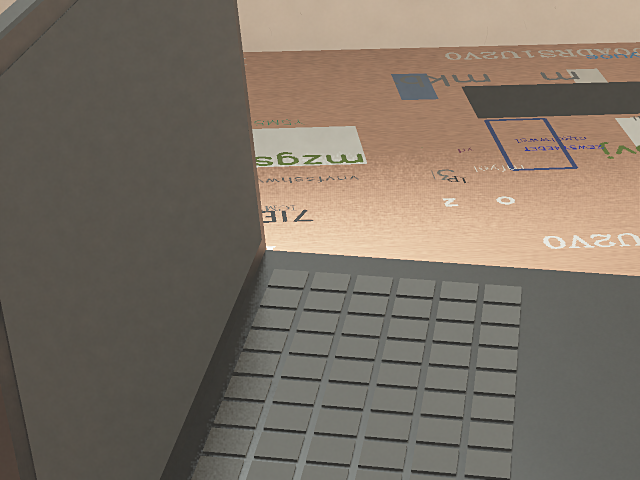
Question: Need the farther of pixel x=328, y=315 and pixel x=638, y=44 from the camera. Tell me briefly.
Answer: Pixel x=638, y=44, it's more distant.

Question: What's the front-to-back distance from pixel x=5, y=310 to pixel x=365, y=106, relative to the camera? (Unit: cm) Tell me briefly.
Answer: Something like 52.1 cm.

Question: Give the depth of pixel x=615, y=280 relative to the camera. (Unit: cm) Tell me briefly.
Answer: Estimated at 67.3 cm.

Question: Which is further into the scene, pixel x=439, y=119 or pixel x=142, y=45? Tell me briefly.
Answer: It would be pixel x=439, y=119.

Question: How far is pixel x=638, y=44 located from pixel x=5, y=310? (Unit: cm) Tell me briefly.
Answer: 71.2 cm or so.

